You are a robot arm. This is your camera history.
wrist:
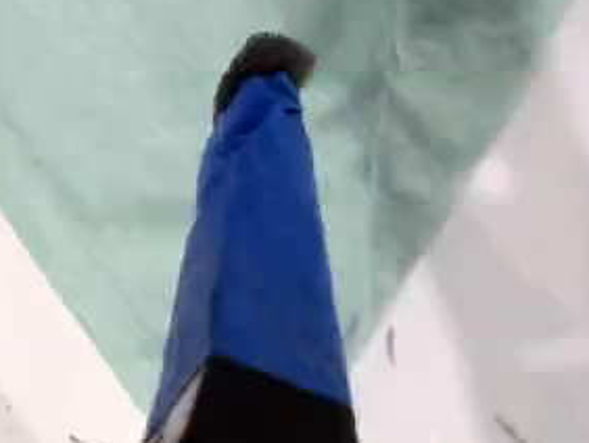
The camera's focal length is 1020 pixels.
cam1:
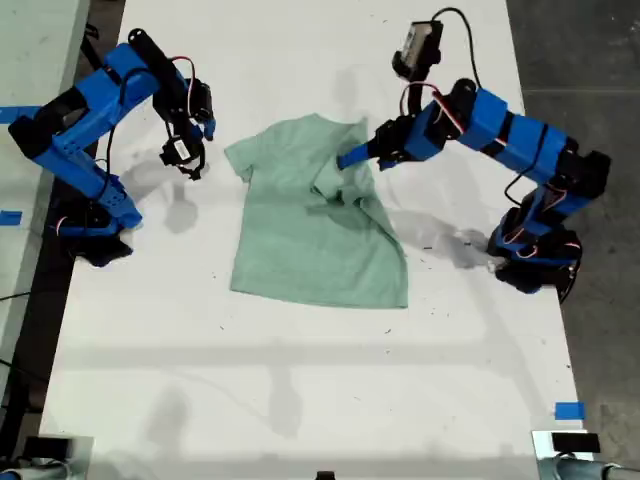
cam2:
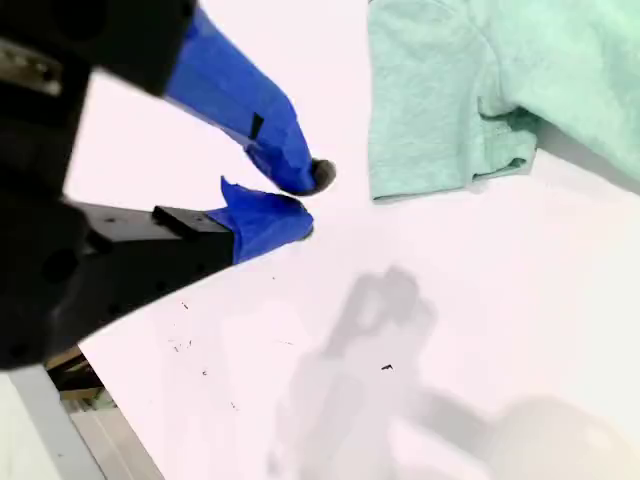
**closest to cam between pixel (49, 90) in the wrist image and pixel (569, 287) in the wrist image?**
pixel (569, 287) in the wrist image

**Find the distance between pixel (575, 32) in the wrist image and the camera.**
228 millimetres

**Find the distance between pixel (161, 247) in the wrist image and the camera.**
326 millimetres

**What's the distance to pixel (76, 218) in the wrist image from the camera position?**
340 millimetres

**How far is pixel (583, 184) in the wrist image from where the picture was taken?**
245 millimetres

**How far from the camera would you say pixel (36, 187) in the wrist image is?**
343 millimetres

